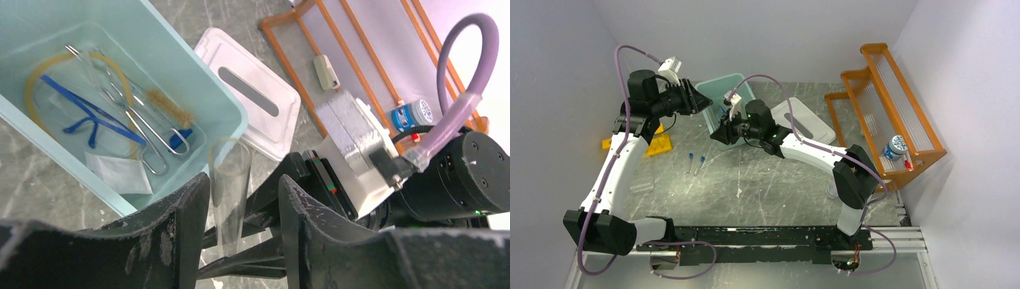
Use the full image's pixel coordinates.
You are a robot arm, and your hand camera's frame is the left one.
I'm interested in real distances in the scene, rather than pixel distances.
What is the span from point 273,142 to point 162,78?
0.269 metres

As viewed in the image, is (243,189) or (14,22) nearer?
(243,189)

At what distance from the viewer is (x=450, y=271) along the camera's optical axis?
0.031m

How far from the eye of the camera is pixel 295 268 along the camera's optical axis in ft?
0.294

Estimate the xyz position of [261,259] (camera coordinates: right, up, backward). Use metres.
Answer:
(0.005, -0.082, -0.187)

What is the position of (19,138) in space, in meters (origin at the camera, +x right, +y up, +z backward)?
(-0.306, 0.010, -0.335)

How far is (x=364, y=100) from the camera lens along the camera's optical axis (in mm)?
759

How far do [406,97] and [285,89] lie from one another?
0.334 metres

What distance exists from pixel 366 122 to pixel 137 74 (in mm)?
395

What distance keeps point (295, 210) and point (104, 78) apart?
436 mm

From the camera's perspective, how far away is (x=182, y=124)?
1.394 ft

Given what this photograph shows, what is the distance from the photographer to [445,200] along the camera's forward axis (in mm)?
178

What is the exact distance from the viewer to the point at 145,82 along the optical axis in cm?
42.9

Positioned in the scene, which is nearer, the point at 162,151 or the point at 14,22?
the point at 14,22

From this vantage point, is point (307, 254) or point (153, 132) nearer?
point (307, 254)

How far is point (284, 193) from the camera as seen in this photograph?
4.71 inches

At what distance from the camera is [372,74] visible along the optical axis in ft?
2.300

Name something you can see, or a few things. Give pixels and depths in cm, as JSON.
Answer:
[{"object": "brush", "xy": [168, 105], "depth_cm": 42.2}]
